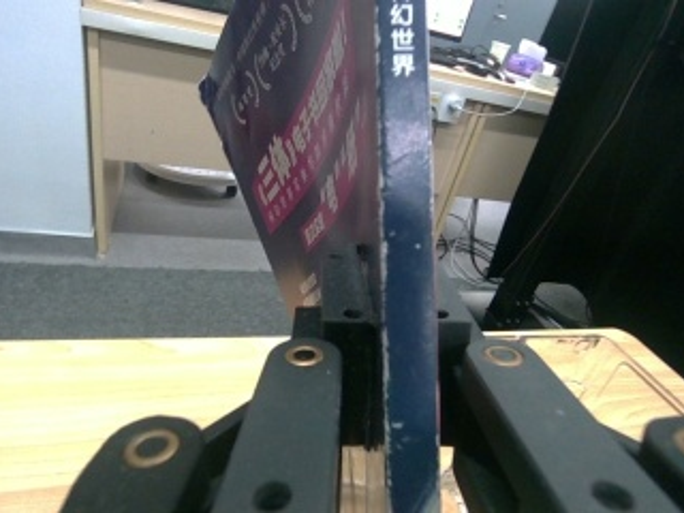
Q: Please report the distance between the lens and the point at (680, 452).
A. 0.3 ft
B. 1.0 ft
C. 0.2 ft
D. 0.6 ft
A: C
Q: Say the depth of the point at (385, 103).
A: 0.2 ft
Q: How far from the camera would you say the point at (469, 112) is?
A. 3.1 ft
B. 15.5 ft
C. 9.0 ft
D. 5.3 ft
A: D
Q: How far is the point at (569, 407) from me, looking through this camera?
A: 0.2 ft
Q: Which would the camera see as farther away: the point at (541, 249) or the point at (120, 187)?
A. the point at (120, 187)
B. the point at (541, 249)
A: A
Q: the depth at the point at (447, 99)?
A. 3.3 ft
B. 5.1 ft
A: B
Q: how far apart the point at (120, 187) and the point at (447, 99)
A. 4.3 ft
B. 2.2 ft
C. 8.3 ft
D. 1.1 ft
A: A
